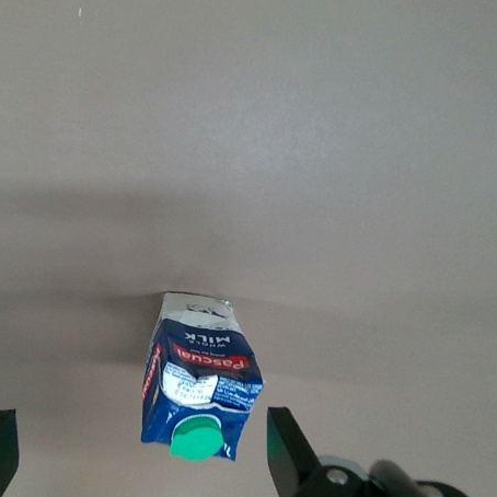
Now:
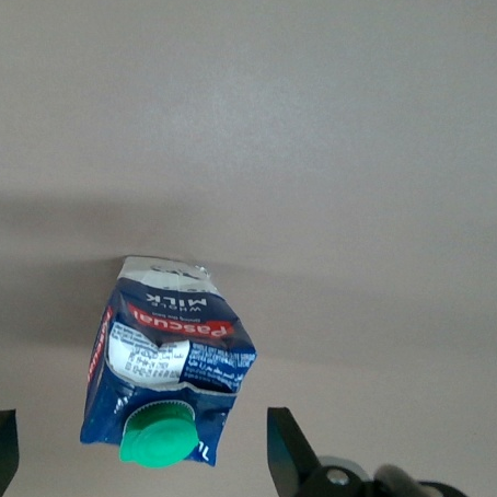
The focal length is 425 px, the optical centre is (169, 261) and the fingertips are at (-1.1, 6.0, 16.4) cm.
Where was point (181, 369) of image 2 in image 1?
[211, 394]
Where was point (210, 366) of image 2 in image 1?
[231, 392]
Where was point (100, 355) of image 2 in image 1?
[152, 379]
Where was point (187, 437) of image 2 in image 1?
[216, 440]
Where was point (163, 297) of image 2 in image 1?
[197, 335]
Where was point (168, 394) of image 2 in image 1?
[203, 411]
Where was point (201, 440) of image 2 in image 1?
[225, 442]
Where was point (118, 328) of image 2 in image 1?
[170, 366]
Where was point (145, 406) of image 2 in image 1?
[187, 418]
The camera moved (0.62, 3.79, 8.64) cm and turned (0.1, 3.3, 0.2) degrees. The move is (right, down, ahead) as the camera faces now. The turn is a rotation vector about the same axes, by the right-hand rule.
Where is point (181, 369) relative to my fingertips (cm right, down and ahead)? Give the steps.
Match in image 1: (211, 394)
Lens distortion: small
Without the rotation = (211, 394) rotated by (-0.1, -3.3, -0.2) degrees = (187, 394)
Disparity in y = 394 − 369 = 25 px
Pixels from centre = 394 − 261 = 133 px
Depth = (focal length × move down − pixels from centre × move ahead) / disparity = (425 × 3.79 − 133 × 8.64) / 25 = (1610.75 − 1149.12) / 25 = 461.63 / 25 = 18.5 cm
Right of the camera = (x − centre x) × depth / focal length = (181 − 169) × 18.5 / 425 = 0.5 cm
Down from the camera = (y − centre y) × depth / focal length = (369 − 261) × 18.5 / 425 = 4.7 cm
From the fingertips = (right, down, depth) − fingertips = (0.5, 4.7, 18.5) − (-1.1, 6.0, 16.4) = (1.6, -1.3, 2.1) cm
Between the fingers? no
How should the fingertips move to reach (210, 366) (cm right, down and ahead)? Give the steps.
Match in image 1: (231, 392)
Lens distortion: small
Without the rotation = (231, 392) rotated by (-0.1, -3.3, -0.2) degrees = (207, 392)
Disparity in y = 392 − 366 = 26 px
Pixels from centre = 392 − 261 = 131 px
Depth = (focal length × move down − pixels from centre × move ahead) / disparity = (425 × 3.79 − 131 × 8.64) / 26 = (1610.75 − 1131.84) / 26 = 478.91 / 26 = 18.4 cm
Right of the camera = (x − centre x) × depth / focal length = (210 − 169) × 18.4 / 425 = 1.8 cm
Down from the camera = (y − centre y) × depth / focal length = (366 − 261) × 18.4 / 425 = 4.5 cm
From the fingertips = (right, down, depth) − fingertips = (1.8, 4.5, 18.4) − (-1.1, 6.0, 16.4) = (2.9, -1.5, 2.0) cm
Between the fingers? no
